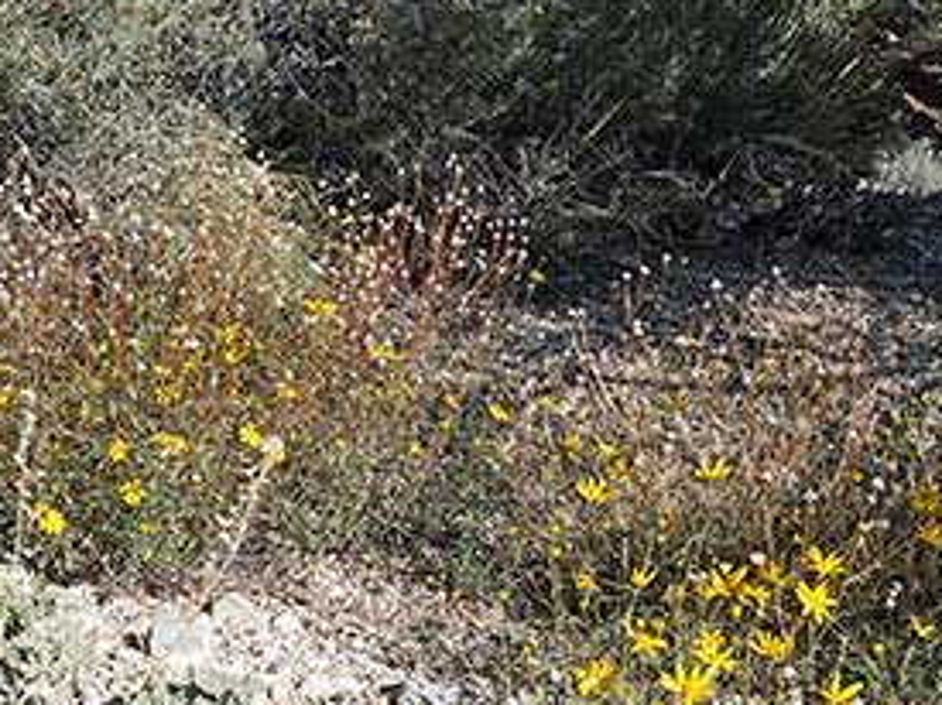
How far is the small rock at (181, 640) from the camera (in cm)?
333.6
